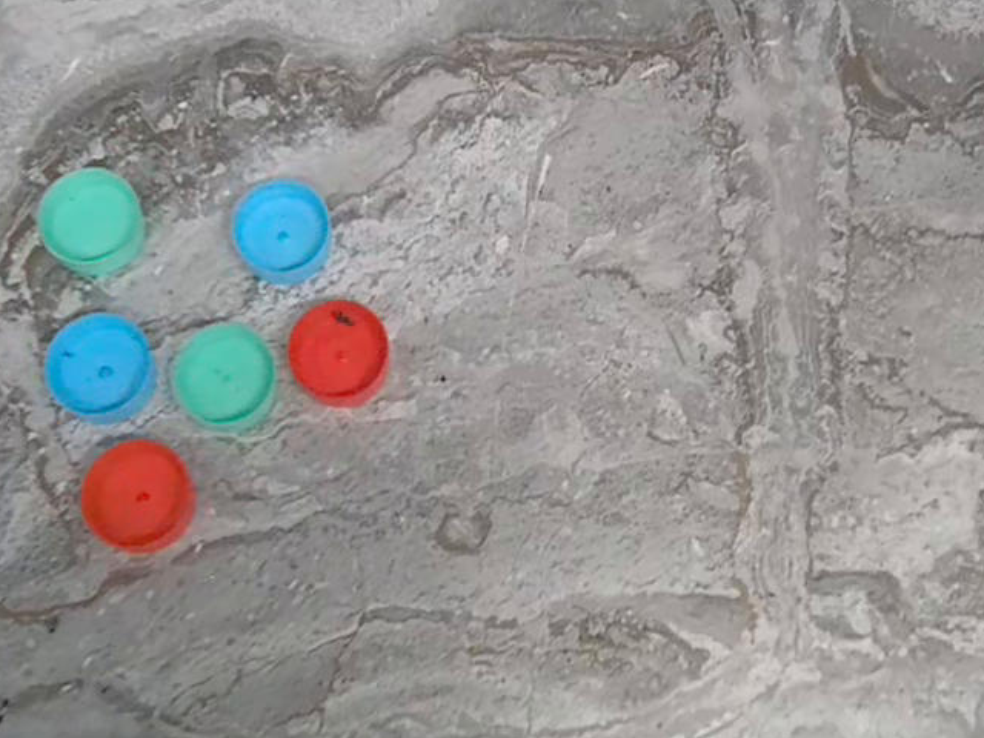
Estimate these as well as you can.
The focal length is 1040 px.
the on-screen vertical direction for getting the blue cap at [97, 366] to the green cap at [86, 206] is up
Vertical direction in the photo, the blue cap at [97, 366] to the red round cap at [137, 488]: down.
